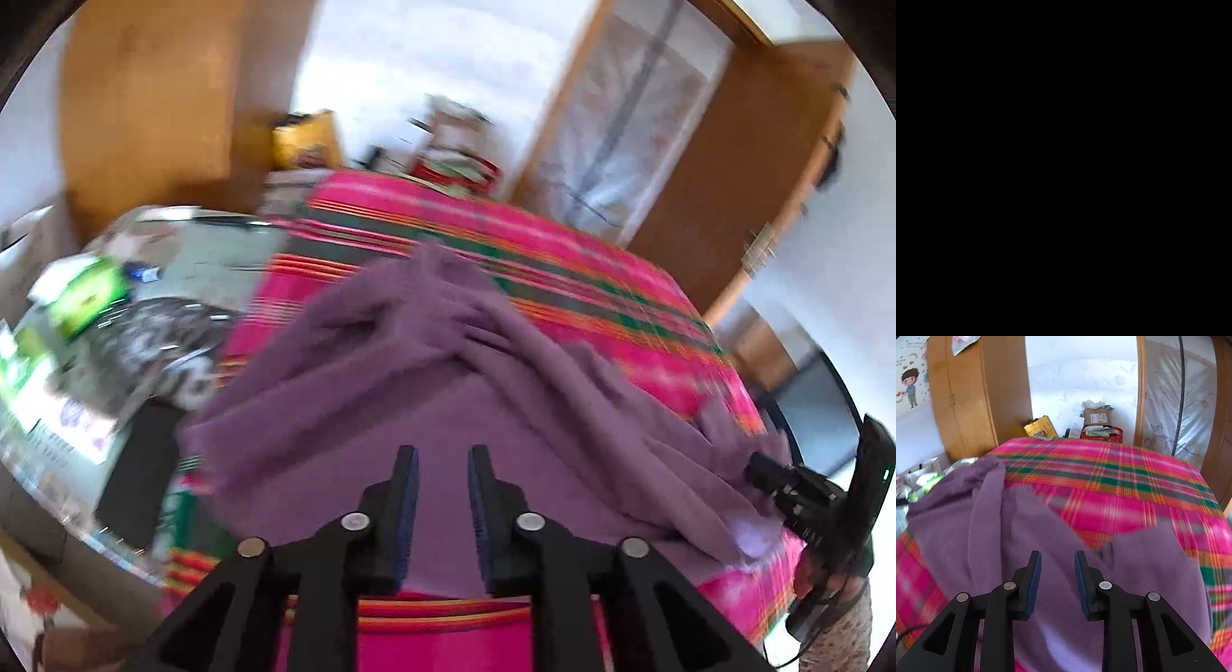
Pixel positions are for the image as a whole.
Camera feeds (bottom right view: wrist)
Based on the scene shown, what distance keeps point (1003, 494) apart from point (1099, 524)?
0.581 ft

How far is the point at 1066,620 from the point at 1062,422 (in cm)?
147.9

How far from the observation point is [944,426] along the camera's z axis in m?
1.060

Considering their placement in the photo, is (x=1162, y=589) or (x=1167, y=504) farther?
(x=1167, y=504)

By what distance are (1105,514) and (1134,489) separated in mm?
107

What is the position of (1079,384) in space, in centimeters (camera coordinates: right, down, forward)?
(13.1, -99.3, 104.2)

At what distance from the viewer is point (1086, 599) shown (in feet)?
0.230

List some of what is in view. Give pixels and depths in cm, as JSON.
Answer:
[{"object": "rumpled purple garment", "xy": [1050, 542], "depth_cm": 19.9}]

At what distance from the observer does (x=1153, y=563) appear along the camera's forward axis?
168 mm

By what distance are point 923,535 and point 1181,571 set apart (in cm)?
43.9

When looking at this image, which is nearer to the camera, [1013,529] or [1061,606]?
[1061,606]

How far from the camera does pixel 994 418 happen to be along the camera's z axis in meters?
0.938

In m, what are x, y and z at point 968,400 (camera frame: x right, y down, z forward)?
(-0.693, -0.779, 0.838)

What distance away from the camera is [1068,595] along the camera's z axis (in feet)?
0.469

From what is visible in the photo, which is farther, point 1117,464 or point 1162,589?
point 1117,464

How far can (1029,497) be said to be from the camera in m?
0.266

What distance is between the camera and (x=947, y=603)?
0.475 feet

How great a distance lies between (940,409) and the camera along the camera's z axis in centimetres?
93.6
